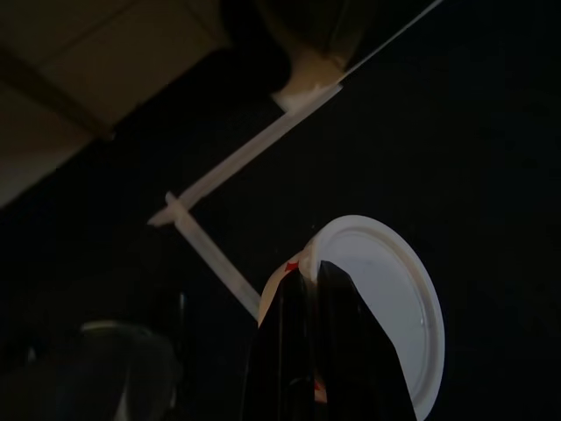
Operator: Identify the one closer to the camera: the white round-lidded container located at (395, 299) or pixel (61, 104).
A) pixel (61, 104)
B) the white round-lidded container located at (395, 299)
Robot: B) the white round-lidded container located at (395, 299)
Operator: Which is further off, pixel (240, 146) or pixel (303, 269)?
A) pixel (240, 146)
B) pixel (303, 269)
Robot: A) pixel (240, 146)
Operator: Give me the depth of pixel (153, 229).
A) 65.7 cm
B) 127.2 cm
Robot: A) 65.7 cm
Operator: Please tell me the depth of pixel (340, 278) as seen from the camera.
A) 15.1 cm
B) 25.2 cm
C) 9.0 cm
Robot: C) 9.0 cm
Operator: distance from camera to pixel (239, 161)?
A) 68.7 cm
B) 36.5 cm
Robot: A) 68.7 cm
Operator: How far is pixel (340, 66) from me, looking through this camera?
A) 32.7 cm
B) 70.2 cm
Robot: B) 70.2 cm
Operator: How far is the white round-lidded container located at (395, 299) away from pixel (340, 66)?
A) 30.3 cm
B) 64.9 cm
Robot: B) 64.9 cm
